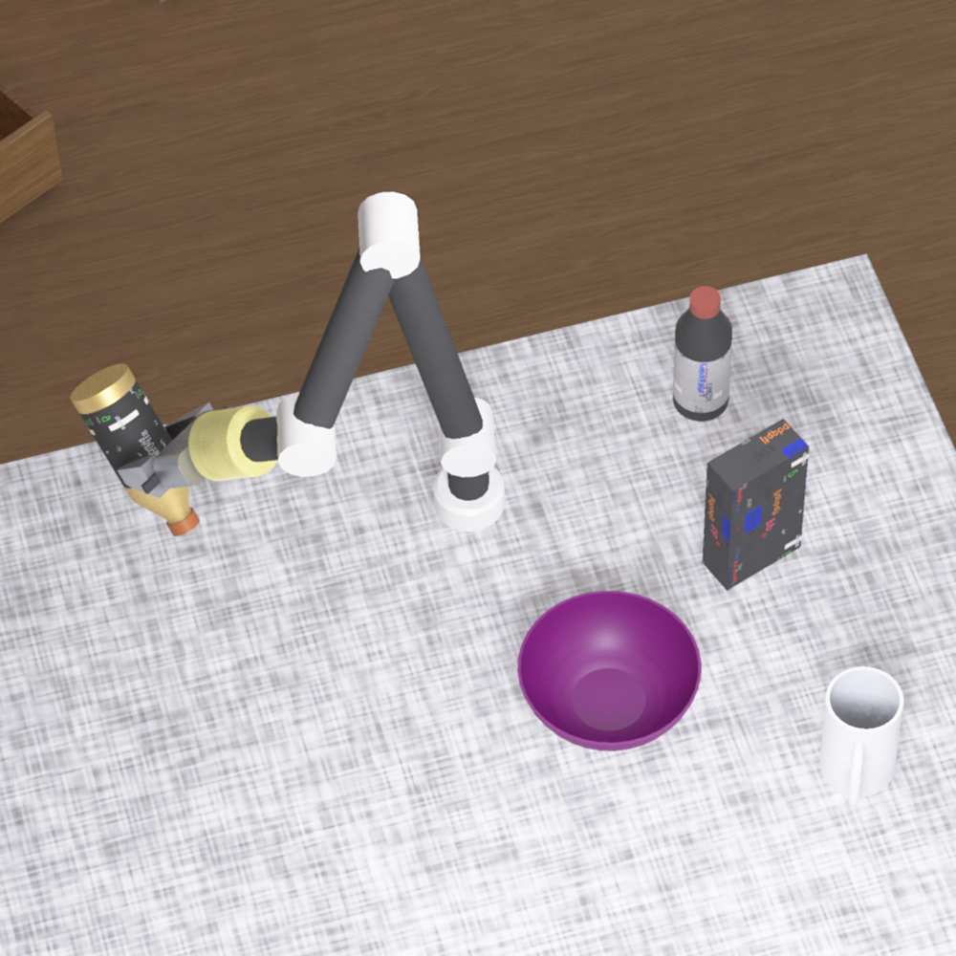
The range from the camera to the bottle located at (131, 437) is 368 cm.
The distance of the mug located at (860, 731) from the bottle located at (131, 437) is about 74 cm.
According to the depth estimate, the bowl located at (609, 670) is 370 cm from the camera.
